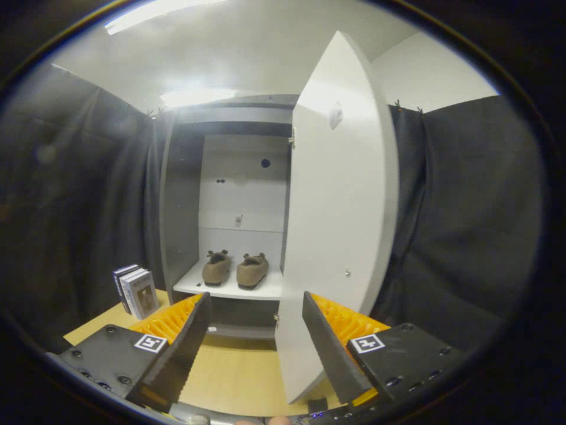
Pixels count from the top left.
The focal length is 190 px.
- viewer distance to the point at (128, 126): 68 centimetres.
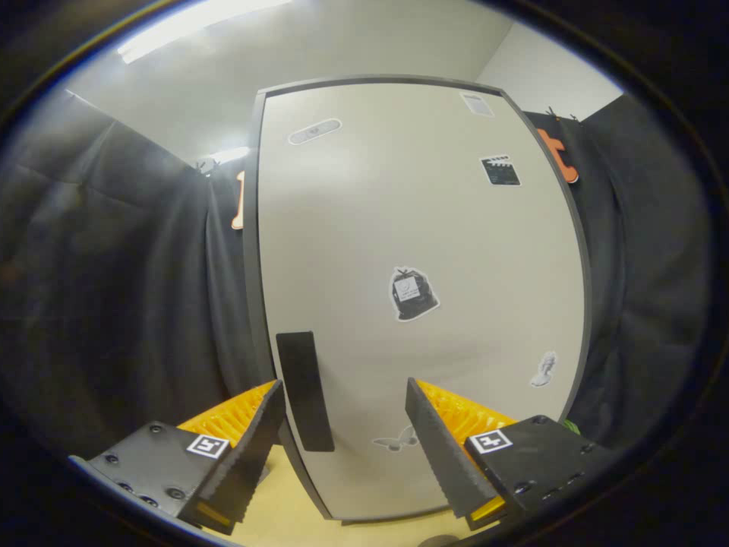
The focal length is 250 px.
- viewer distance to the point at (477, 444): 6 centimetres.
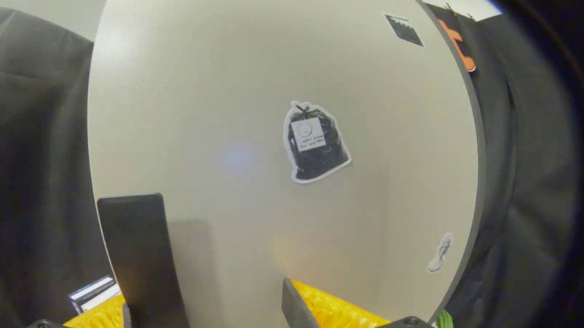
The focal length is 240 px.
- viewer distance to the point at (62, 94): 43 centimetres.
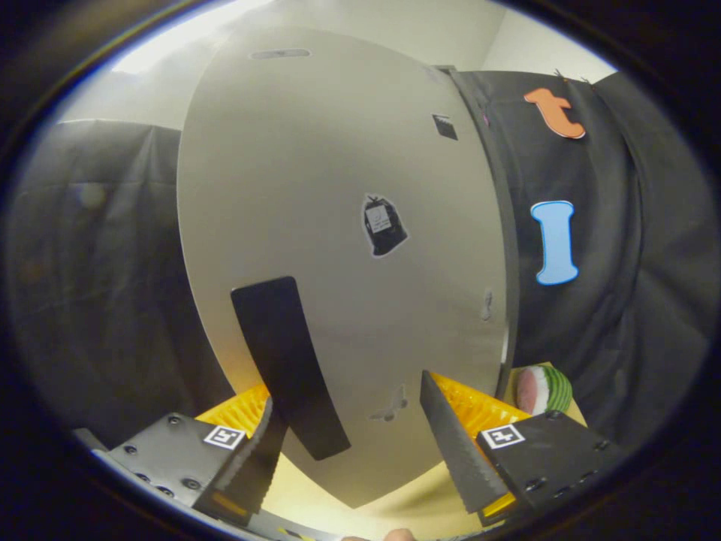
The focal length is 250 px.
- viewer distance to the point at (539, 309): 69 centimetres.
